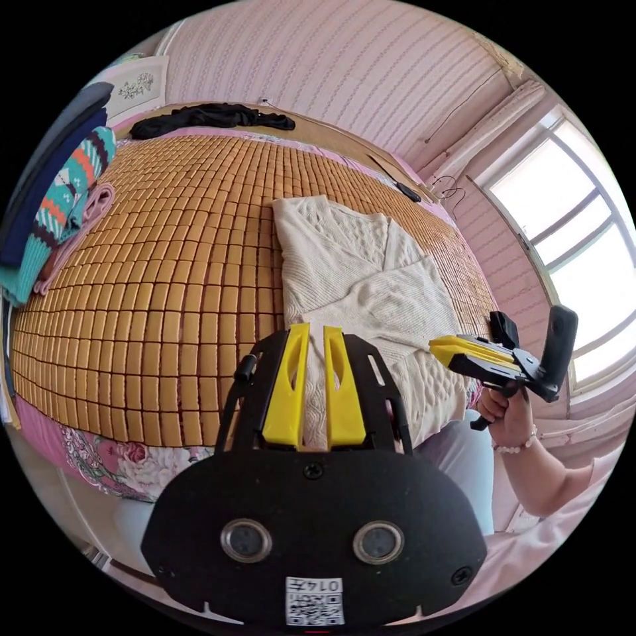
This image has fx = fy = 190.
Query: Looking at this photo, is the spot at (422, 278) or the spot at (289, 282) farther from where the picture was taken? Reply in plain English.
Result: The spot at (422, 278) is the more distant one.
Query: Distance of the spot at (321, 216) from camera < 20 centimetres? (Y/N)
Result: N
Query: Does the camera see the spot at (380, 344) from a shorter distance than the spot at (366, 403)? (Y/N)
Result: N
Query: Please estimate how far the spot at (366, 403) lies from the spot at (289, 282). Reply in plain English.
Result: About 21.0 centimetres apart.
Query: what depth is the spot at (177, 234) at
Reply in plain English.
Result: Maybe 22.6 centimetres.
Query: Guess how far the spot at (198, 335) is from the lens. Reply in plain English.
Result: Estimated at 20.2 centimetres.
Query: Give me the direct distance from the spot at (177, 234) to the spot at (198, 335). Reply in plain English.
Result: I'd say 17.8 centimetres.
Query: Roughly how far is the spot at (422, 278) from the spot at (380, 344) in the actual scene? Reply in plain English.
Result: Just about 26.6 centimetres.
